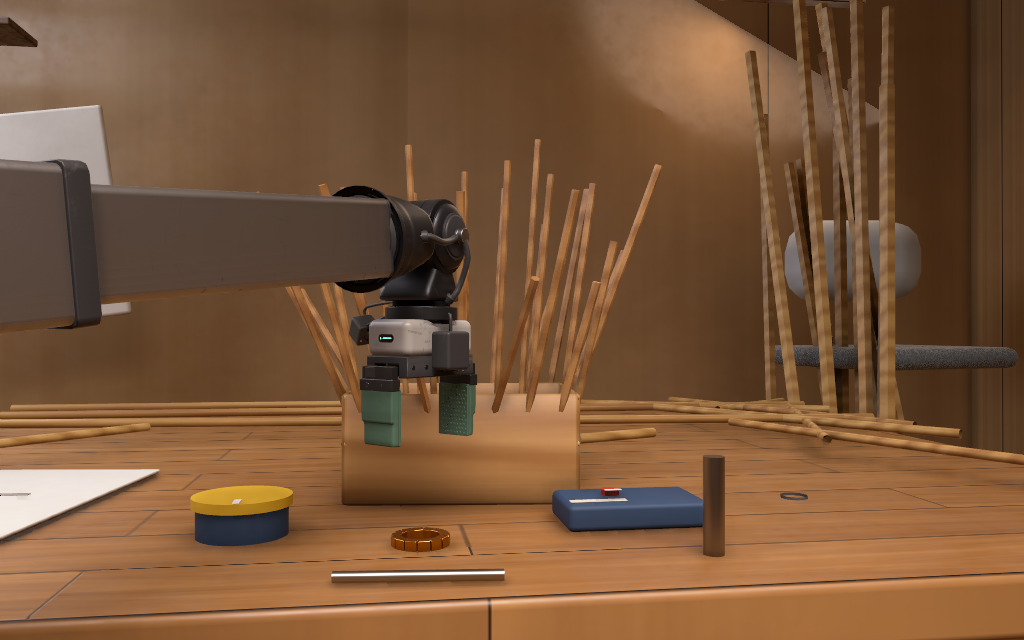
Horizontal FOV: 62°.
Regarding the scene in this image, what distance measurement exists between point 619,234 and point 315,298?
3.250 ft

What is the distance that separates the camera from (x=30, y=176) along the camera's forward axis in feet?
1.36

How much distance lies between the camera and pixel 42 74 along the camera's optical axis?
8.191 feet

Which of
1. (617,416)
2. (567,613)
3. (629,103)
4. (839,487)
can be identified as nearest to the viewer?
(567,613)

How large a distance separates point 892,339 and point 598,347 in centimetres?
110.4

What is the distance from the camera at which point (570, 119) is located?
8.987 ft

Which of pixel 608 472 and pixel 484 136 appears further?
pixel 484 136

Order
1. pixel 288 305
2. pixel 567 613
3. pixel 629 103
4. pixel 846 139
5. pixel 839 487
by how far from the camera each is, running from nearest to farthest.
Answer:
pixel 567 613 < pixel 839 487 < pixel 846 139 < pixel 288 305 < pixel 629 103

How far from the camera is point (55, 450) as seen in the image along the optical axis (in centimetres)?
142.2

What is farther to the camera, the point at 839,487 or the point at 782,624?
the point at 839,487

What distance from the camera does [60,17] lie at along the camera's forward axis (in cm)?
250.5

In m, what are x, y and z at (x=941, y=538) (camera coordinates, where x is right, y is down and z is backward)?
(0.425, 0.216, -0.838)

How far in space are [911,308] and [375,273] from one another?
105.34 inches

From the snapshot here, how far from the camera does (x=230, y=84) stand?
2.58 metres

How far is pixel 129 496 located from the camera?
104.0 centimetres

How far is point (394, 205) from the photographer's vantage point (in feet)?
2.33

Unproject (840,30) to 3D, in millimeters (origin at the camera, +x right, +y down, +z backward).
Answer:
(1118, -986, -2885)

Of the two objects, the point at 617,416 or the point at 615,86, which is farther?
the point at 615,86

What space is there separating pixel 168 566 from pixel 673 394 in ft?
7.25

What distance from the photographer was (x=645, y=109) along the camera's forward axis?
277.8cm

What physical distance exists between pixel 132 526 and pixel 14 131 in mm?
1704

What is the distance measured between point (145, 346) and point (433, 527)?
1.95 m

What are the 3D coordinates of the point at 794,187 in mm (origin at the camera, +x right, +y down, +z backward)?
(736, -345, -2209)
